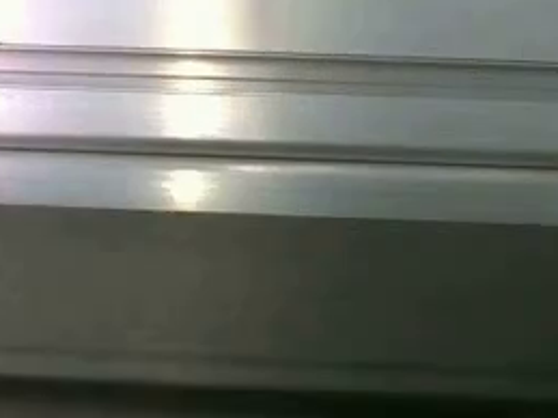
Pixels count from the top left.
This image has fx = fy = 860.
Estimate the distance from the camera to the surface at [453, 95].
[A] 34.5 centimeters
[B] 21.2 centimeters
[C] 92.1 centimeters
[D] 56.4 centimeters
B
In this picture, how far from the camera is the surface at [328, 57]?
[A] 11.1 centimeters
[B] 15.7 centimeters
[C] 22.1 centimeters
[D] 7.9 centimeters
C
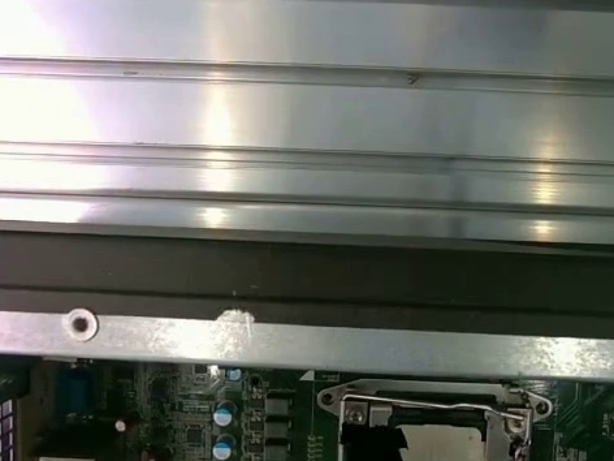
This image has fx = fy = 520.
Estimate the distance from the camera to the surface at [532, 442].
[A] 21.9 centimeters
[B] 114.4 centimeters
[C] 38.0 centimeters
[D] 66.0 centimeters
A
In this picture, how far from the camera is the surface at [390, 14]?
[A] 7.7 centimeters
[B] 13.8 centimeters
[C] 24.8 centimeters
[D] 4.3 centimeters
C
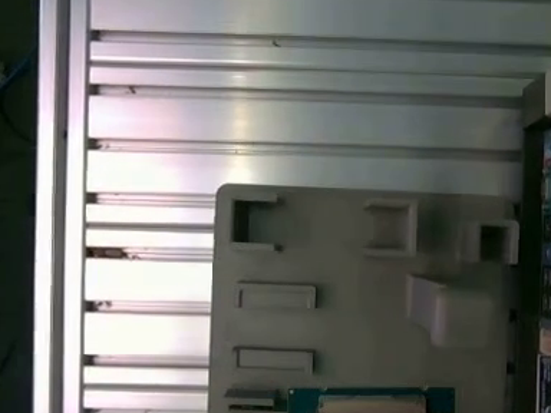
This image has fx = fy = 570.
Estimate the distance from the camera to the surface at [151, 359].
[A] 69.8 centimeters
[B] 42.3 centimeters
B
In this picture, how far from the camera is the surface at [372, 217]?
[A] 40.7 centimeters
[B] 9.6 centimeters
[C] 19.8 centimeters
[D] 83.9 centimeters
A
